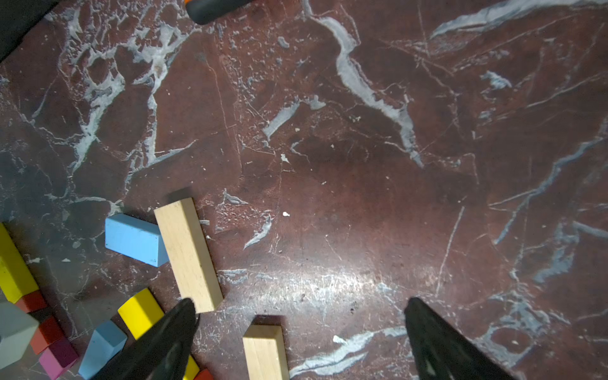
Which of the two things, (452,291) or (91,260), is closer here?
(452,291)

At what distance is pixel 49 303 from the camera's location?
0.25 meters

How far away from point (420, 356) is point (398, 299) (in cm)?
7.3

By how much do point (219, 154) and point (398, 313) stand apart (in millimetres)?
177

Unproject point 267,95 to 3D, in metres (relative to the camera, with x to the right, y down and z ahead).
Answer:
(-0.024, -0.063, 0.159)

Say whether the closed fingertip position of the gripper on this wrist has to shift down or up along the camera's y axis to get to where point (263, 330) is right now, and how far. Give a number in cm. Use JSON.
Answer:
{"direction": "down", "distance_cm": 6.0}

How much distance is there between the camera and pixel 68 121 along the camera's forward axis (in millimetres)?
213

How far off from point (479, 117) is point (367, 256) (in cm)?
10.8

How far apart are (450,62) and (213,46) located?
0.17 metres

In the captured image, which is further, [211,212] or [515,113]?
[211,212]

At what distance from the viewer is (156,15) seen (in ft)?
0.57

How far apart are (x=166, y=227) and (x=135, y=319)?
0.318 feet

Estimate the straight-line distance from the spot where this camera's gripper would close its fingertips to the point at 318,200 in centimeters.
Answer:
7.7

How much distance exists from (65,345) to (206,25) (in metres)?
0.36

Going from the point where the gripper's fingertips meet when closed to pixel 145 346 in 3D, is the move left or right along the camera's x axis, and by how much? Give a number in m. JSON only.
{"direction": "left", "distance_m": 0.049}

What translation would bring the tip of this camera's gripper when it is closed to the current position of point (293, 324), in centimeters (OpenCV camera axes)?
(-0.5, 5.6, 8.2)

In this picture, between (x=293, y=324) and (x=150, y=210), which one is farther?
(x=150, y=210)

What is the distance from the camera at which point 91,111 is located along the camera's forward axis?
0.20 metres

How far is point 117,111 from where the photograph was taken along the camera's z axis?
0.20 m

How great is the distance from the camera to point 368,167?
5.82 inches

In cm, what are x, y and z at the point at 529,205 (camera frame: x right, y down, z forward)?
(13.8, 1.1, 12.8)

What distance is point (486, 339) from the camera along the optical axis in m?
0.14

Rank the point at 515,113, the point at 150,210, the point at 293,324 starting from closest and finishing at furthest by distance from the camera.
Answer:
the point at 515,113 → the point at 293,324 → the point at 150,210

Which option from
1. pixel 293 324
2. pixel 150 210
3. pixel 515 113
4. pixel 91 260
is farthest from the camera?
pixel 91 260

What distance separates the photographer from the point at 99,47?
193mm

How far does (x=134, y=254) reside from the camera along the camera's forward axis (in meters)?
0.19

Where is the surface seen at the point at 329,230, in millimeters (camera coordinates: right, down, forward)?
(23, 30, 160)
